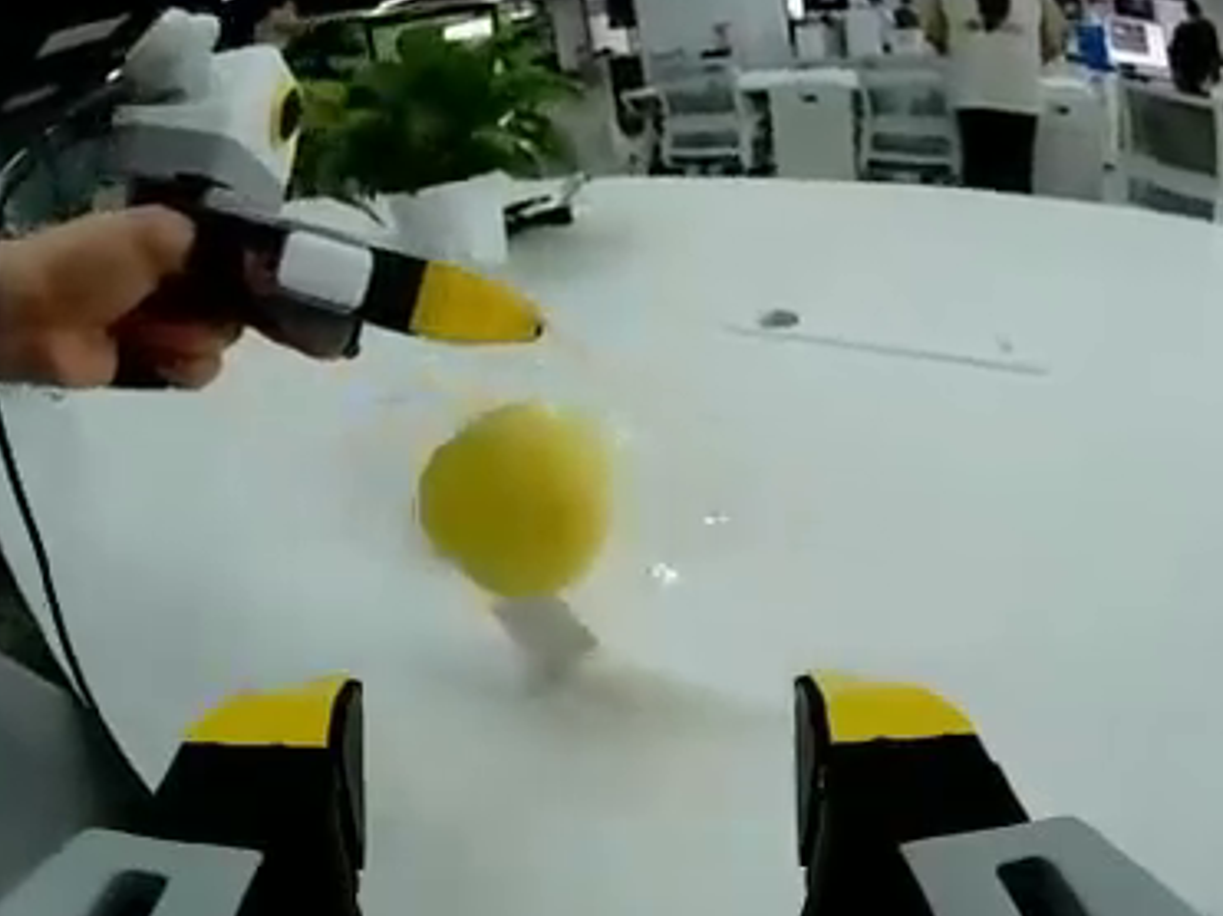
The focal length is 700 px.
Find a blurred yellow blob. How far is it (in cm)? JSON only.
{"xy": [515, 499], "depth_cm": 26.1}
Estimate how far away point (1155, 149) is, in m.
1.697
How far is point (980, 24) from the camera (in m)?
2.069
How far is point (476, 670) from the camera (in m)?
0.322
